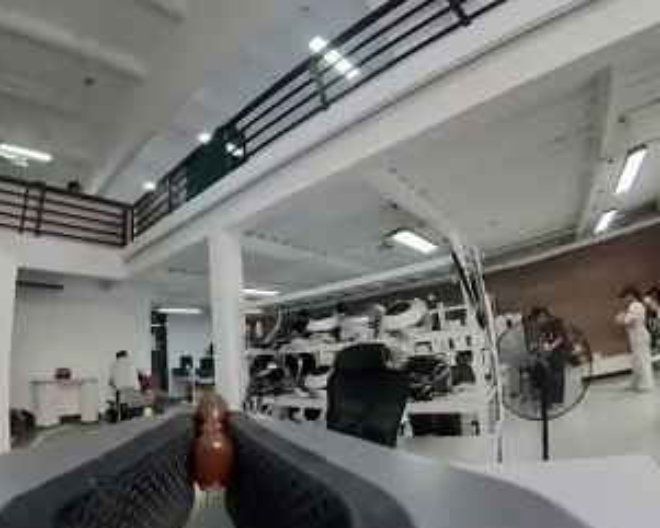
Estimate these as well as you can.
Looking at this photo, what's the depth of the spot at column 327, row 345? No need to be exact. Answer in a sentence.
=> The camera depth at the spot at column 327, row 345 is 12 ft.
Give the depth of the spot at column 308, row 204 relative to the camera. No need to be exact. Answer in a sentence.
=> Seen from the camera, the spot at column 308, row 204 lies at a depth of 18 ft.
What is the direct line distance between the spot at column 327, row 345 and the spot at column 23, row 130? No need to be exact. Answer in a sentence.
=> From the spot at column 327, row 345 to the spot at column 23, row 130 it is 39 ft.
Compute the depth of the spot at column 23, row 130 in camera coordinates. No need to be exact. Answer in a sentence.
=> From the lens, the spot at column 23, row 130 is about 24 ft away.
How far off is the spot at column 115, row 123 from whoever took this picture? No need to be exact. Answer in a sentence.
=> From the viewpoint of this photo, the spot at column 115, row 123 is 28 ft away.
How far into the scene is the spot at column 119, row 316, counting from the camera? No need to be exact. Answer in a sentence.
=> In camera coordinates, the spot at column 119, row 316 has a depth of 27 ft.
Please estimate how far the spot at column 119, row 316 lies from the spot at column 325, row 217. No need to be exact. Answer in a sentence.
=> The real-world distance between the spot at column 119, row 316 and the spot at column 325, row 217 is approximately 23 ft.
